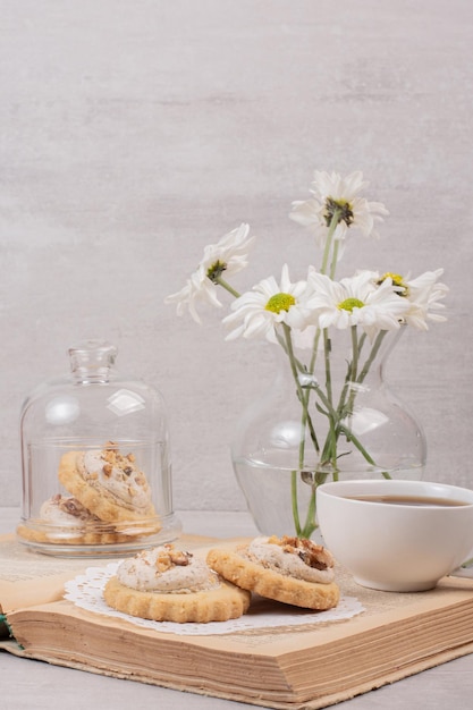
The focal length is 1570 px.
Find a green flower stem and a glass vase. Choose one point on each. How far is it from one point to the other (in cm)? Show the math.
Green flower stem: at (303, 430), depth ≈ 83.1 cm
Glass vase: at (324, 430), depth ≈ 83.0 cm
Gap across the image ≈ 1.1 cm
Depth gap = 83.1 - 83.0 = 0.1 cm
Total distance = sqrt(gap across the image^2 + depth gap^2) = sqrt(1.1^2 + 0.1^2) = 1.1 cm
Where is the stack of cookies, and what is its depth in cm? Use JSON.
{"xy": [95, 501], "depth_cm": 84.8}
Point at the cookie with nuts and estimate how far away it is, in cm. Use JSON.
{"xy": [174, 589], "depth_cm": 69.8}
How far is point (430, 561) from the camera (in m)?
0.73
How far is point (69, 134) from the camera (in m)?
1.08
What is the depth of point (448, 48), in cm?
105.3
